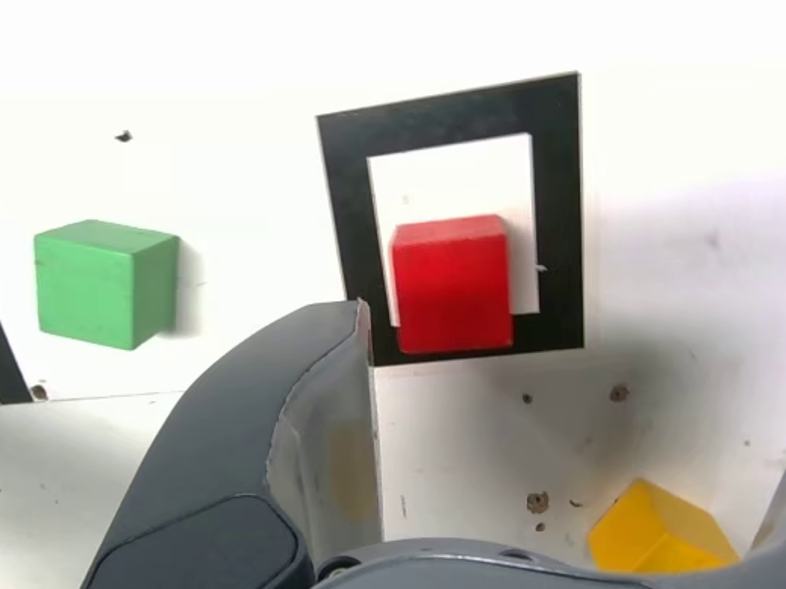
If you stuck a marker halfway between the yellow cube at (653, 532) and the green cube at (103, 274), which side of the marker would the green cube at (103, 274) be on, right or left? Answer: Left
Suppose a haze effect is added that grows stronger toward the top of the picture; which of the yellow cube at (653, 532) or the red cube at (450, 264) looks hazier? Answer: The red cube
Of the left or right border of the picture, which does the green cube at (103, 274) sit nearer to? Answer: Left
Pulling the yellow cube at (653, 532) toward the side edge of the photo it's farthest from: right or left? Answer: Left
